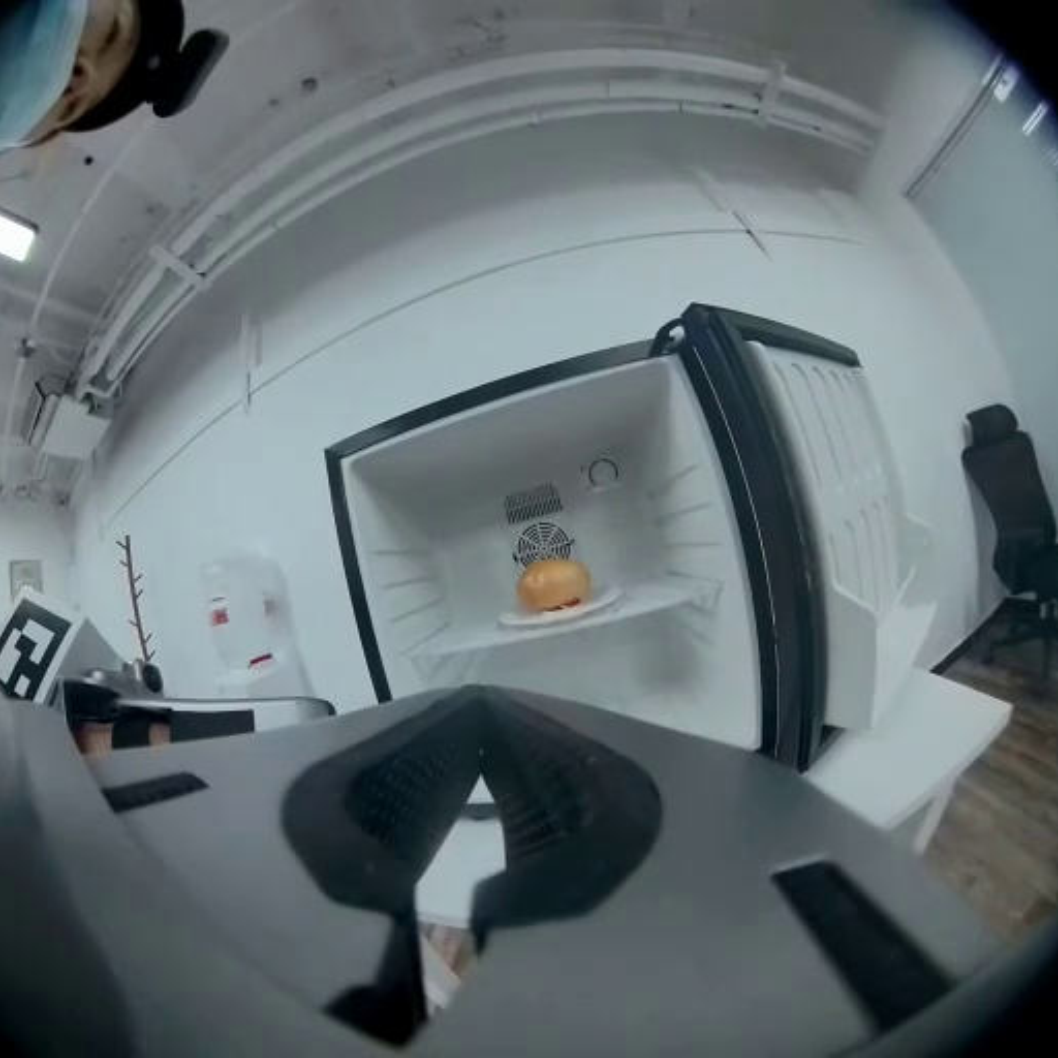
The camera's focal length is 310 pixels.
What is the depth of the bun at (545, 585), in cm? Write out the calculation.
Actual span ≈ 8.8 cm
Opposite edges: (517, 585), (589, 585)
Span in the image = 589 - 517 = 72 px
Depth = focal length · actual span / span in the image = 310 · 8.8 / 72 = 37.9 cm
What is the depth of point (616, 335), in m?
0.914
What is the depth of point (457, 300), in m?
1.051
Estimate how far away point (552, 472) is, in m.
0.487
